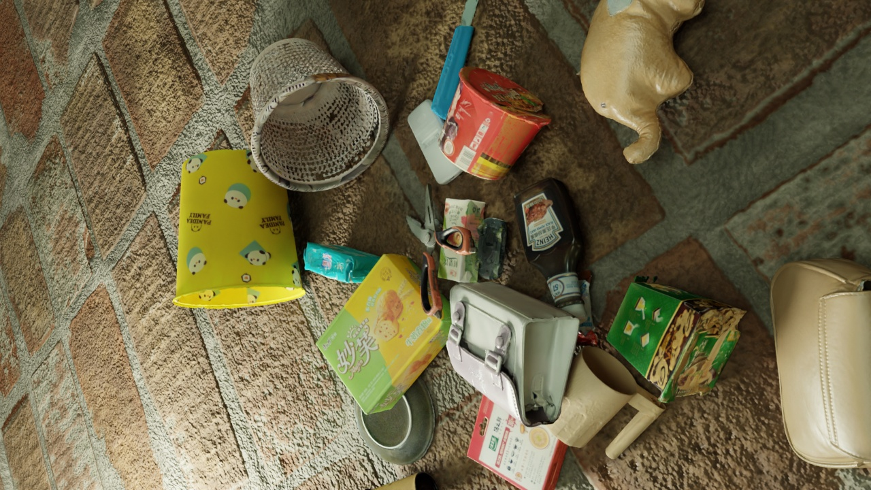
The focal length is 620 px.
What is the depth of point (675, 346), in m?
0.68
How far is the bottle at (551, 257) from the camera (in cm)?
82.8
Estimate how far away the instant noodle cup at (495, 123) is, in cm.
86.2
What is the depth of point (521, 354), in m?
0.78
